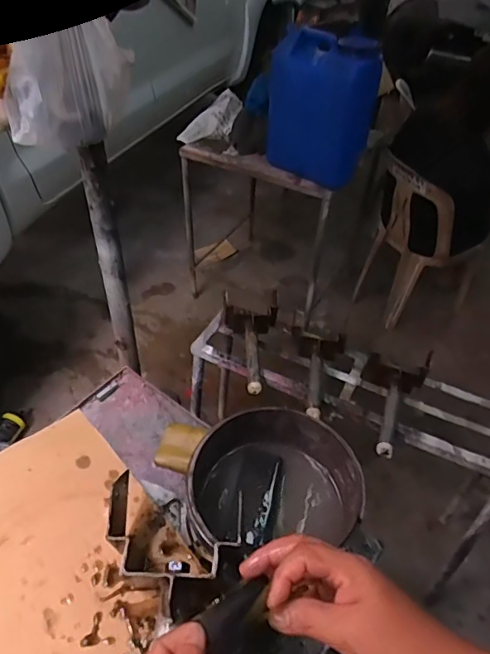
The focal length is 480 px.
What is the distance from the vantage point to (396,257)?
83.47 inches

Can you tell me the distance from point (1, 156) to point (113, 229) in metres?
0.543

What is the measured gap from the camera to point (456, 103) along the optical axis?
1526 mm

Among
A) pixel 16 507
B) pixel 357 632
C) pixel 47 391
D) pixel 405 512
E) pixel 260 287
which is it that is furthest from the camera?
pixel 260 287

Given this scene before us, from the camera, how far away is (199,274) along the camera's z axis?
7.396 feet

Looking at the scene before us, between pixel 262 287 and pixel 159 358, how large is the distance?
0.663m

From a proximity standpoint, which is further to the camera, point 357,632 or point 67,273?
point 67,273

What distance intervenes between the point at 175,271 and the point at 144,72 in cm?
94.8

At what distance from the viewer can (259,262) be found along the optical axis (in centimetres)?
242.5

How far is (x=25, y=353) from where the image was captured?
186.1cm

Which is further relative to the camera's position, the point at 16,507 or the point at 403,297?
the point at 403,297

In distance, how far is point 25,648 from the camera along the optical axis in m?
0.498

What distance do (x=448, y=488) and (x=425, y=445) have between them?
0.714 m

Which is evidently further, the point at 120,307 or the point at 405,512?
the point at 405,512

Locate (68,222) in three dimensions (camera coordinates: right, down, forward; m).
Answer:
(-0.814, -0.483, 2.204)

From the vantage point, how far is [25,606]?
523mm

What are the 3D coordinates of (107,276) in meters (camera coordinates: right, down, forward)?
(-0.369, -0.136, 1.281)

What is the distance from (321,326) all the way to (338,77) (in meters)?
1.107

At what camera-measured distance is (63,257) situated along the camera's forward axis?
2.254 metres

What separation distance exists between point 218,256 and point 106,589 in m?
2.196

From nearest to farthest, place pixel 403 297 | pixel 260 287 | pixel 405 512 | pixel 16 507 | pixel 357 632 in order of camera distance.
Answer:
pixel 357 632 → pixel 16 507 → pixel 405 512 → pixel 403 297 → pixel 260 287

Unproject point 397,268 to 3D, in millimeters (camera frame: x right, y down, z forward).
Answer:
(684, -261, 2142)

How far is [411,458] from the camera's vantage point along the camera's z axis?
5.491 ft
